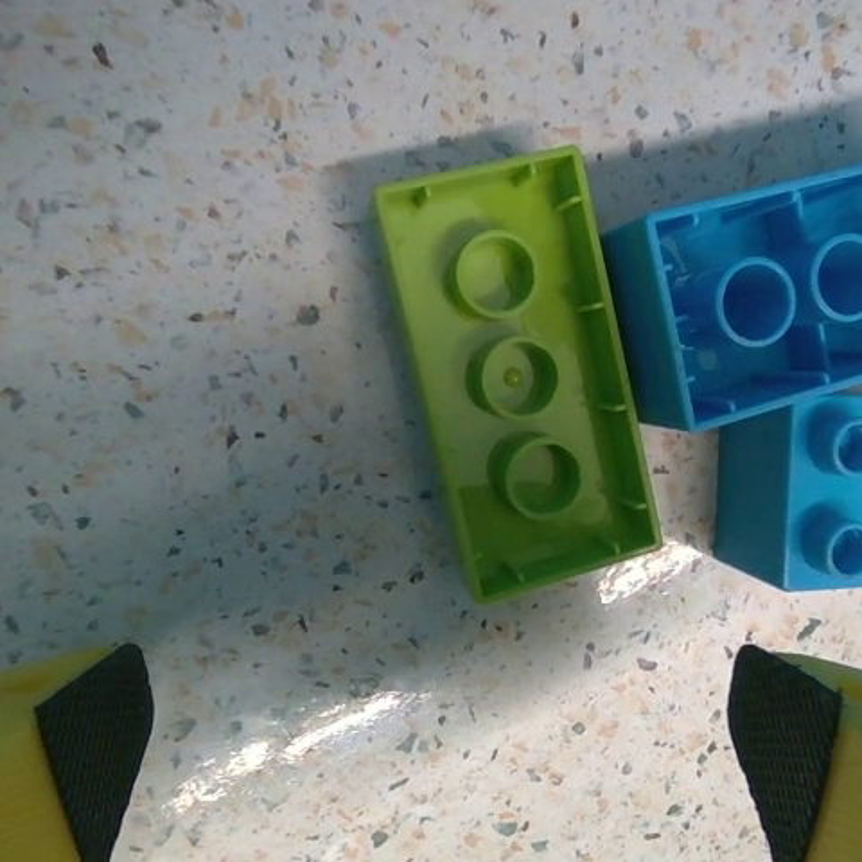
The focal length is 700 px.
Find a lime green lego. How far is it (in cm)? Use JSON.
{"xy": [492, 243], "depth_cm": 10.7}
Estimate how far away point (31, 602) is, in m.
0.11
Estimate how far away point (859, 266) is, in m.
0.11
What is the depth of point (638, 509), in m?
0.11
